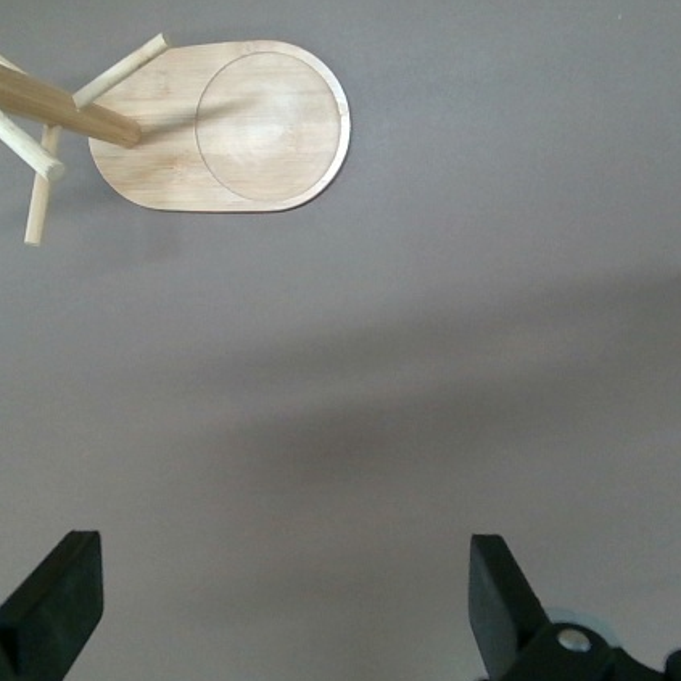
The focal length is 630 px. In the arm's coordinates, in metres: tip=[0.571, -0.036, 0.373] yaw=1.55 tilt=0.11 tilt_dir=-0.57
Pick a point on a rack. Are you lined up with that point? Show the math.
Rack: at (129, 118)
Spot straight below the gripper: (340, 302)
Gap right in the image ≈ -0.171 m
Gap up in the image ≈ 0.155 m
Image right, in the arm's axes = (cos(yaw), sin(yaw)) = (cos(1.55), sin(1.55)) = (0.021, 1.000)
Image up, in the arm's axes = (-sin(yaw), cos(yaw)) = (-1.000, 0.021)
Move = gap right * image right + gap up * image up = -0.171 * (0.021, 1.000) + 0.155 * (-1.000, 0.021) = (-0.159, -0.168) m
New position = tip + move = (0.571, -0.036) + (-0.159, -0.168) = (0.412, -0.204) m
Length of the move = sqrt((-0.159)^2 + (-0.168)^2) = 0.231 m
Lined up (within 0.02 m)? 0.231 >= 0.02, so no
